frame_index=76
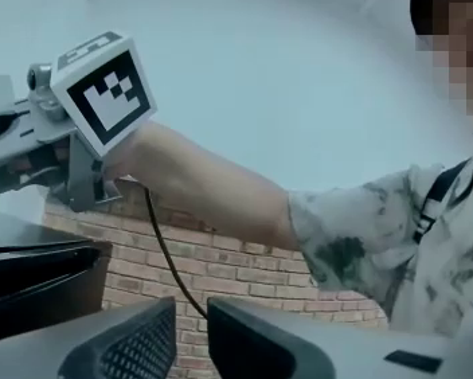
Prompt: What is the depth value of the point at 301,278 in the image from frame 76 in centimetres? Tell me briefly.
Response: The depth is 87.7 centimeters.

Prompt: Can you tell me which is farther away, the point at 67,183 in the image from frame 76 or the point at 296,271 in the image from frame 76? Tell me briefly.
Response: That would be the point at 296,271 in the image from frame 76.

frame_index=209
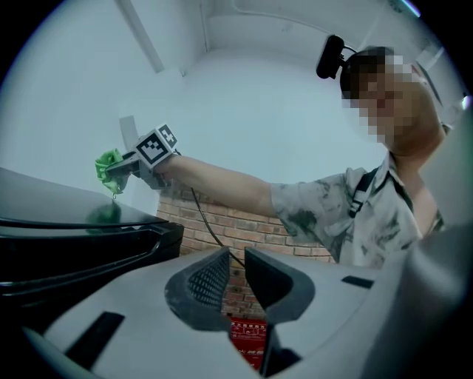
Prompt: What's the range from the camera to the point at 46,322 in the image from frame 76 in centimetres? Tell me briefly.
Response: 11.5 centimeters.

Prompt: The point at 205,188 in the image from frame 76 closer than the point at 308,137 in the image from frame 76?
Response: yes

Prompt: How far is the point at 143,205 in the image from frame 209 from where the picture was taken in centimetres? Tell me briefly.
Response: That's 55.3 centimeters.

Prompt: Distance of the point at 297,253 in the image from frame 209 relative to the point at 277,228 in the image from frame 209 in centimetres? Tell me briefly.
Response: Somewhere around 21.1 centimeters.

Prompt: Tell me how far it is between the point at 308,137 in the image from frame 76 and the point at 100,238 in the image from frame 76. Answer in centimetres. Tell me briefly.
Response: Close to 93.6 centimeters.

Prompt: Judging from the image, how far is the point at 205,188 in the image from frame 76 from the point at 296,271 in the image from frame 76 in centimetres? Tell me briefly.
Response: Straight line: 80.9 centimeters.

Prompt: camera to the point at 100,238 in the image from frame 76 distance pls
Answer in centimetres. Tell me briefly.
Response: 64.7 centimeters or so.

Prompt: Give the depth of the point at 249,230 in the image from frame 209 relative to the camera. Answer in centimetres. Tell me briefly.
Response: I'd estimate 61.1 centimeters.

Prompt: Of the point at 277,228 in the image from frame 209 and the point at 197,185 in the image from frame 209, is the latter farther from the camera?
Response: no

